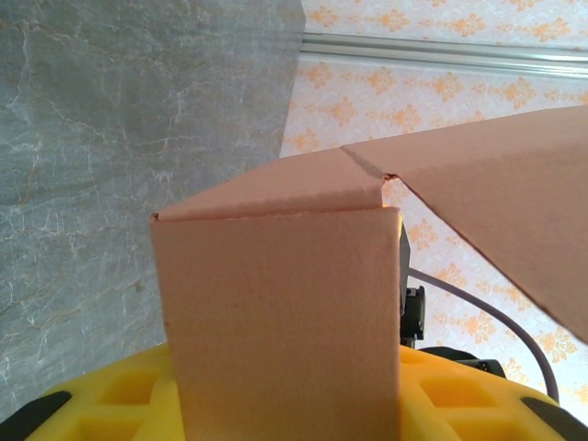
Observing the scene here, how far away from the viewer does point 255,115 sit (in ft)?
1.697

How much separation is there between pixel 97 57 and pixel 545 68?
0.707m

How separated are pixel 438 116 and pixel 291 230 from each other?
70.3cm

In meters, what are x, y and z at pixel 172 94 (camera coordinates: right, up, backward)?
(-0.102, 0.111, -0.314)

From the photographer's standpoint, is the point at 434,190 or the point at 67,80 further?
the point at 67,80

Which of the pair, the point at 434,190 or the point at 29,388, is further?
the point at 29,388

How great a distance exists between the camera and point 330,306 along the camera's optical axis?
5.9 centimetres

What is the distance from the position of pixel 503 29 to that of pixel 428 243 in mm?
373

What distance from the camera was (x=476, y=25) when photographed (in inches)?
23.23

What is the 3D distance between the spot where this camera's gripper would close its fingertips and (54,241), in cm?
19.8

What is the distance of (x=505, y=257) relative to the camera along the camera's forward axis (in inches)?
1.96

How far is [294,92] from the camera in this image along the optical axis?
74.4 cm

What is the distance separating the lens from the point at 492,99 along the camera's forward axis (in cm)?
65.2

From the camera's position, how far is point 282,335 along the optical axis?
0.061 meters

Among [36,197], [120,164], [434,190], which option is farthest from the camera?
[120,164]

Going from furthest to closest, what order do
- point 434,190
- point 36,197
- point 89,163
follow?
point 89,163
point 36,197
point 434,190

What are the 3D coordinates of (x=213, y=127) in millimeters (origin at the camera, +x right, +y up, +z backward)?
(-84, 104, -400)

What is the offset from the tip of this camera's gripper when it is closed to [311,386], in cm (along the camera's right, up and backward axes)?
(0.3, 0.6, 3.1)

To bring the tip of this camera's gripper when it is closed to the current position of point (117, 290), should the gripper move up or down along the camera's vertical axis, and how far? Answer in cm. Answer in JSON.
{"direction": "down", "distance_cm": 2.1}

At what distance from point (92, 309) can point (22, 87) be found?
157mm

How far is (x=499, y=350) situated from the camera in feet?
1.999

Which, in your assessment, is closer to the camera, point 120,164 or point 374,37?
point 120,164

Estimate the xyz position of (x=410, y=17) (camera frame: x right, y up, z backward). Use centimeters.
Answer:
(20.6, 34.8, -61.2)

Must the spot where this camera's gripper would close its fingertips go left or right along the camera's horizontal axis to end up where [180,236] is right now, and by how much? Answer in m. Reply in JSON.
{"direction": "left", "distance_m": 0.019}

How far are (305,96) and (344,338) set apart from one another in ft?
2.400

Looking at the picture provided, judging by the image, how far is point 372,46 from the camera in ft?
2.272

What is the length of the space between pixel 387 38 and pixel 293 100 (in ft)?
0.695
